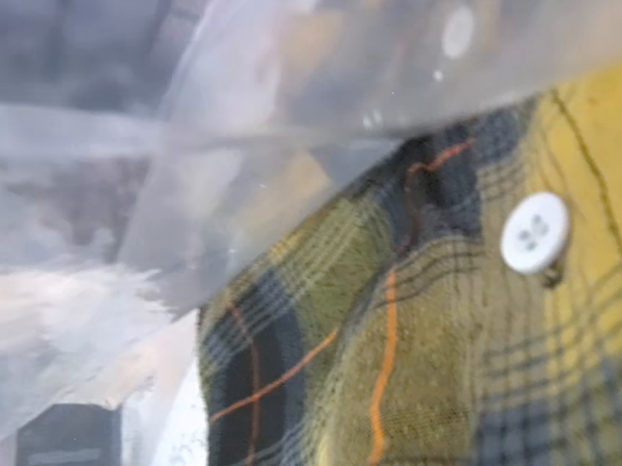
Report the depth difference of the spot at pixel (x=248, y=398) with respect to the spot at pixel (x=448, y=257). Close to 5.3 centimeters.
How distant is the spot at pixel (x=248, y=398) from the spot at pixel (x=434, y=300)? Roughly 7.9 centimeters.
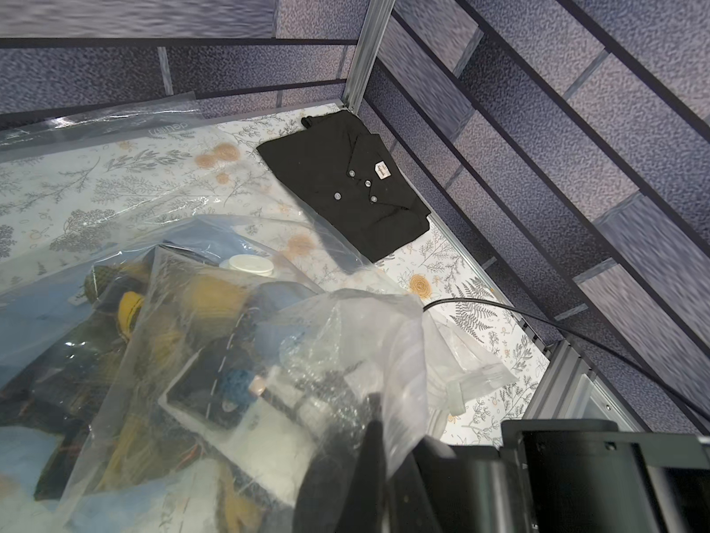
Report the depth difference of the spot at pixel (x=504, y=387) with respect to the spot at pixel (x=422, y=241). Close to -9.5 centimeters.
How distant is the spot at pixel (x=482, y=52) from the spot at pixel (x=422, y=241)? Roughly 32.5 centimeters.
